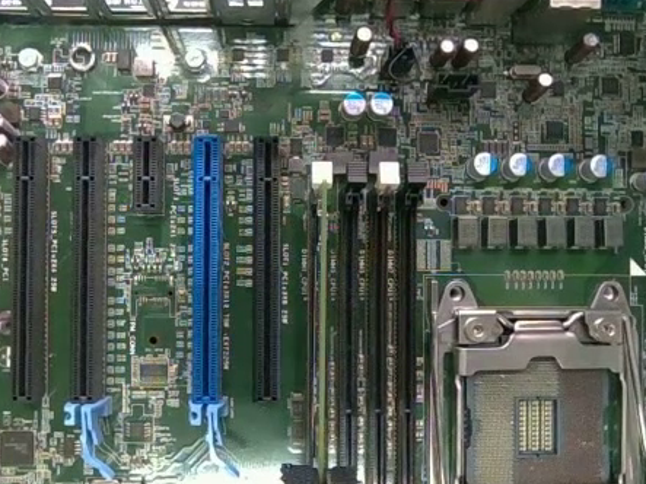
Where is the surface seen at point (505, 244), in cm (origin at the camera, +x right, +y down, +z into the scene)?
(6.4, 0.1, 20.7)

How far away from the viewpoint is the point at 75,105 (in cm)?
20.1

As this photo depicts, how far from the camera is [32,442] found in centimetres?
19.1

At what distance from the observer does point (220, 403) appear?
0.190 m

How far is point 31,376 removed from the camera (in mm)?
187

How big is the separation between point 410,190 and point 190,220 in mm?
77

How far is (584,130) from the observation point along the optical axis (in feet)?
0.708

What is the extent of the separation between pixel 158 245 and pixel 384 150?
0.283 feet

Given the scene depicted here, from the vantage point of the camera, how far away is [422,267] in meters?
0.207

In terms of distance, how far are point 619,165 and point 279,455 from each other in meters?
0.162

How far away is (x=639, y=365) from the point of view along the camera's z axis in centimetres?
21.0

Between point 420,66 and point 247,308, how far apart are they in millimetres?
107

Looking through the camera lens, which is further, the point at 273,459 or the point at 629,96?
the point at 629,96

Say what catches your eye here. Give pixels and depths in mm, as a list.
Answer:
- open CPU socket (537, 416): 204 mm
- motherboard (153, 337): 197 mm

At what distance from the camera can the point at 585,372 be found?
20.6 centimetres

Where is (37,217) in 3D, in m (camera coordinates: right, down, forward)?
(-0.099, -0.008, 0.193)

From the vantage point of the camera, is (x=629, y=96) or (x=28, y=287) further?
(x=629, y=96)
